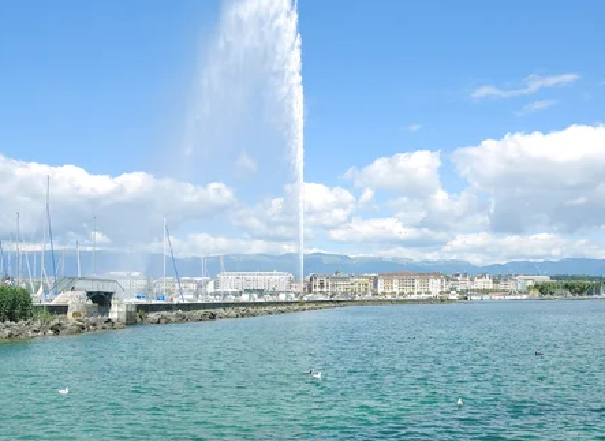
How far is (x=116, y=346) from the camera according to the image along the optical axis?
63823mm

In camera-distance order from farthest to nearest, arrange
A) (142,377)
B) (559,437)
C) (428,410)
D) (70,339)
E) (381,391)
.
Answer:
(70,339) > (142,377) > (381,391) > (428,410) > (559,437)

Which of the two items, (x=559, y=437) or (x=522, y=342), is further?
(x=522, y=342)

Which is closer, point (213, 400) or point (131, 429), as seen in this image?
point (131, 429)

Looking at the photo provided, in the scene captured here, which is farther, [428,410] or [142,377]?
[142,377]

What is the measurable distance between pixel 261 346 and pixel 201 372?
20.8 meters

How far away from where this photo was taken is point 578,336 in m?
73.0

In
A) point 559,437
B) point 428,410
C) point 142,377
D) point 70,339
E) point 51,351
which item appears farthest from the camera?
point 70,339

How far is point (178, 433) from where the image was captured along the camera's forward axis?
24714 millimetres

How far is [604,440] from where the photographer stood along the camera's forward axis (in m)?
22.5

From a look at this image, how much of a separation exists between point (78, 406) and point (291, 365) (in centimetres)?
1791

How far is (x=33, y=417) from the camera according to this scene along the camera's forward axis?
28468mm

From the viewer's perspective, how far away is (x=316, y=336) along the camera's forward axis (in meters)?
77.1

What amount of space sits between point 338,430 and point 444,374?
16264mm

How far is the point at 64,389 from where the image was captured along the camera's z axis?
34252 millimetres

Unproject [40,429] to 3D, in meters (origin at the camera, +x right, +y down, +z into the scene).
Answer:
(-9.36, 7.46, 25.99)

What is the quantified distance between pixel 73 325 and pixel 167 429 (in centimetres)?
5874

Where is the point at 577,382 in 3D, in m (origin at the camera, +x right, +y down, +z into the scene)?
(13.89, 8.23, 35.82)

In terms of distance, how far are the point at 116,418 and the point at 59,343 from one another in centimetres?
4015

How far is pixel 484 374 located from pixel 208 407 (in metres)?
17.1

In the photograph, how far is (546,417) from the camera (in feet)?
86.9

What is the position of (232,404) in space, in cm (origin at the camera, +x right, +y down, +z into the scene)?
(-292, 778, 3037)

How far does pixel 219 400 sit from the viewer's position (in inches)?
1244
